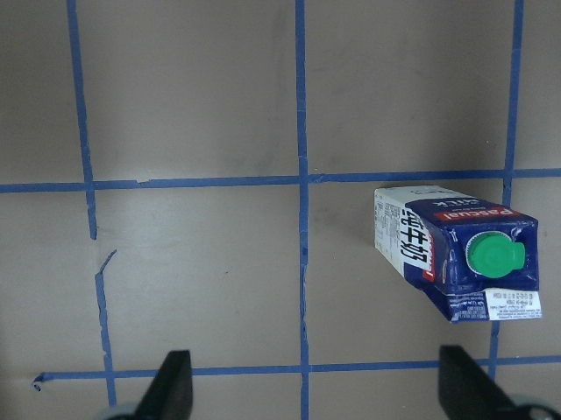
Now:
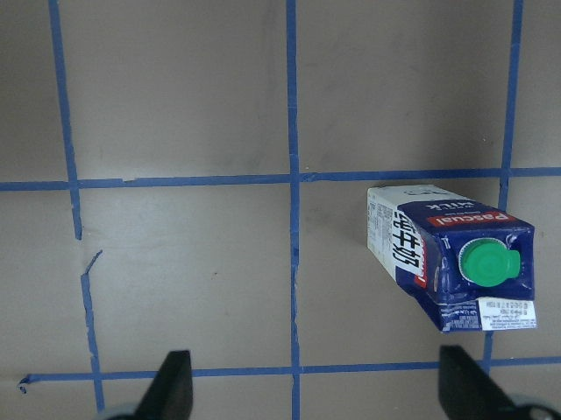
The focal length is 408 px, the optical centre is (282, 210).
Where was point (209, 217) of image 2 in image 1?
[221, 217]
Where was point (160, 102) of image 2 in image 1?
[174, 106]
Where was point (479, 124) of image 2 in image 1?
[482, 127]
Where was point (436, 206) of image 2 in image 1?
[443, 203]
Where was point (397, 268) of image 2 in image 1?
[405, 264]
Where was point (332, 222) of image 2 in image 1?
[340, 222]
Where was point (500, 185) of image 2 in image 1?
[504, 186]
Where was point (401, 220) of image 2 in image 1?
[409, 217]
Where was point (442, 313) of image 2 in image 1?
[450, 304]
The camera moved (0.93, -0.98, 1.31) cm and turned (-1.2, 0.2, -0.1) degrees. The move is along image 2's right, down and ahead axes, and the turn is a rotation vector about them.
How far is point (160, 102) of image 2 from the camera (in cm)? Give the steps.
In image 1: (174, 106)
Lens distortion: small
Corrected for the turn = (174, 106) rotated by (1.2, -0.2, 0.1) degrees = (172, 97)
Disparity in x = 172 - 160 = 12 px
Pixels from centre = 172 - 282 = -110 px
Depth = (focal length · move right - pixels from centre · move ahead) / disparity = (408 · 0.93 - (-110) · 1.31) / 12 = (379.44 - (-144.1)) / 12 = 523.54 / 12 = 43.6 cm
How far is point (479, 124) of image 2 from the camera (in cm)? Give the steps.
In image 1: (482, 127)
Lens distortion: small
Corrected for the turn = (482, 127) rotated by (1.2, -0.2, 0.1) degrees = (481, 119)
Disparity in y = 119 - 124 = -5 px, too small to triangulate
Depth by eye ≈ 44.5 cm
